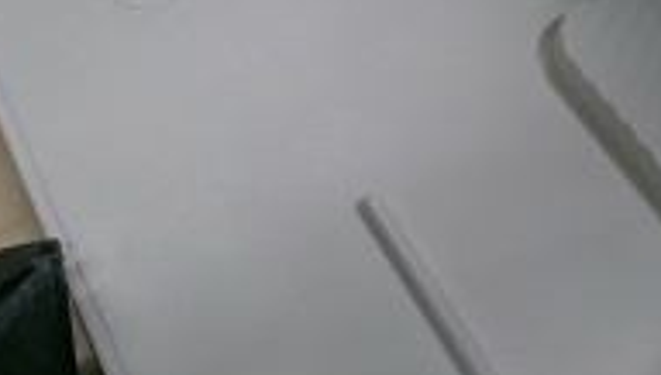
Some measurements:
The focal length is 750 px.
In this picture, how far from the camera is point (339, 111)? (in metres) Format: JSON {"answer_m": 0.110}
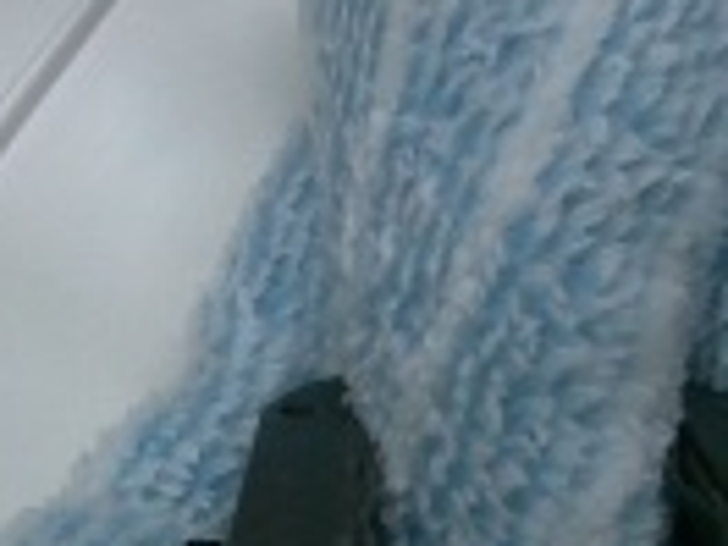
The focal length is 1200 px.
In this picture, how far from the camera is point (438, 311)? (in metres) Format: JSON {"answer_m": 0.084}
